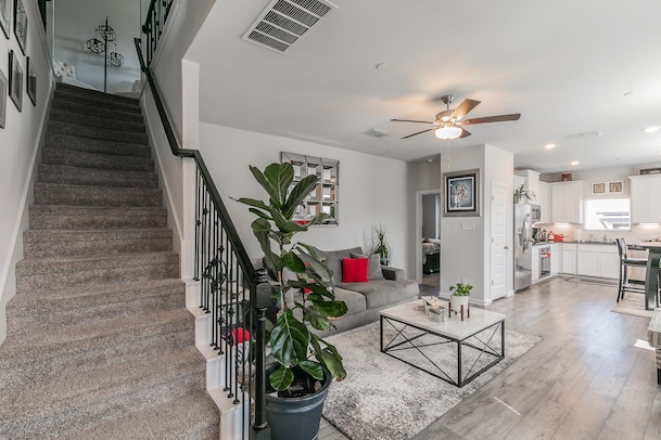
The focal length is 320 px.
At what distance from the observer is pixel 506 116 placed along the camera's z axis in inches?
122

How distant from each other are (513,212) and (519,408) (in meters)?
4.36

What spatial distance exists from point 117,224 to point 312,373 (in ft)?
7.04

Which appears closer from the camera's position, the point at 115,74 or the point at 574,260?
the point at 115,74

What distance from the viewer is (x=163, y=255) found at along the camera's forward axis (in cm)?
252

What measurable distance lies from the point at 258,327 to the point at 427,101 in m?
2.96

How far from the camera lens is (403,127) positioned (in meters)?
4.39

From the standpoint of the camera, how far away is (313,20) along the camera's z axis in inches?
80.6

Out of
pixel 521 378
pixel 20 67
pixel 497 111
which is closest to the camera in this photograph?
pixel 20 67

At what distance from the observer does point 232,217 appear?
4.47 meters

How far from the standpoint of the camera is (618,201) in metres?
7.53

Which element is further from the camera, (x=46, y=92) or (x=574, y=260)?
(x=574, y=260)

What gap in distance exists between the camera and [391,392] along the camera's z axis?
258cm

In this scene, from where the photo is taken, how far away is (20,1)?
7.16 feet

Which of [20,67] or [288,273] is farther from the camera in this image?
[288,273]

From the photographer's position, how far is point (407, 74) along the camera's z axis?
9.22 feet

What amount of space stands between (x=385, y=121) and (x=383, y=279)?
2485mm

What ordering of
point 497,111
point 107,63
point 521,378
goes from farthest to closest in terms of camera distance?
1. point 107,63
2. point 497,111
3. point 521,378

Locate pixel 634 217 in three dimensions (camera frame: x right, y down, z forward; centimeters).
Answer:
(672, -6, 705)

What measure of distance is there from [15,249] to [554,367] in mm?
4426

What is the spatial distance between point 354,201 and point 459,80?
10.6 ft

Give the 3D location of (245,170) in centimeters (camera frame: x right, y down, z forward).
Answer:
(-123, -72, 458)

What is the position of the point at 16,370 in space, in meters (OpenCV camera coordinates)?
(-1.62, 0.77, 1.64)
